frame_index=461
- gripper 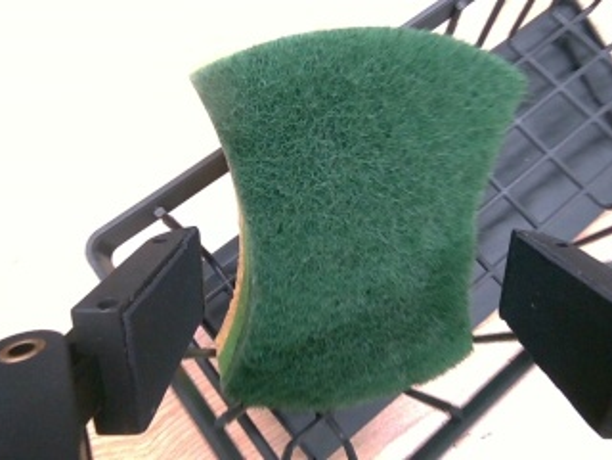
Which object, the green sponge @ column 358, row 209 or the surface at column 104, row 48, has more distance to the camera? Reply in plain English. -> The surface at column 104, row 48 is more distant.
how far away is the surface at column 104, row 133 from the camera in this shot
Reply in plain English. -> Approximately 227 mm.
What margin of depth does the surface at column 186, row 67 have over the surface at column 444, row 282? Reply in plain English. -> The gap is 128 mm.
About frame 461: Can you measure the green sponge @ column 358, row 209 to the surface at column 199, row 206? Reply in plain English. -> Close to 135 mm.
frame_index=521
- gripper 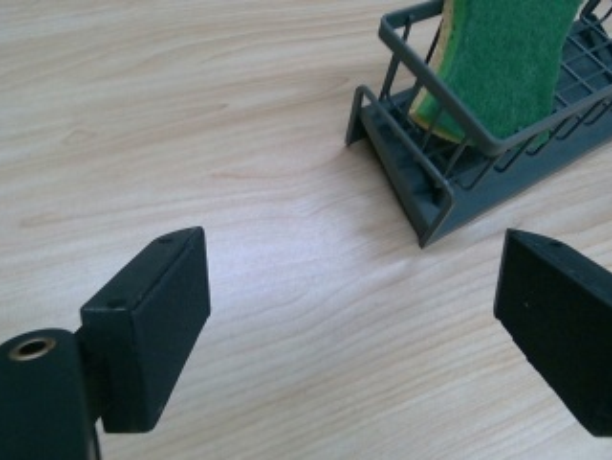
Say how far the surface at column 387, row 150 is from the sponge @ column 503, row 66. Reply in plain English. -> It's about 78 mm.
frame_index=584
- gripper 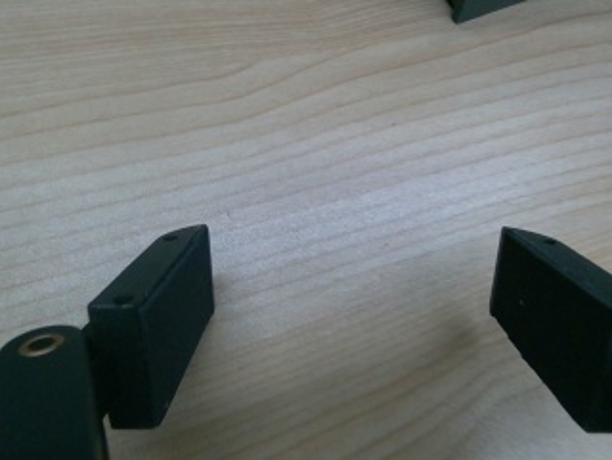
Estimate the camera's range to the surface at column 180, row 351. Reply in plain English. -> Somewhere near 75 mm.
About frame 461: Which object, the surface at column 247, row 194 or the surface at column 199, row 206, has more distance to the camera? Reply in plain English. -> The surface at column 199, row 206 is deeper.
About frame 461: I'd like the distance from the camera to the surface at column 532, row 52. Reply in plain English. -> Close to 190 mm.
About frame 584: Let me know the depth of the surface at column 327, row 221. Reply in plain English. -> I'd estimate 118 mm.
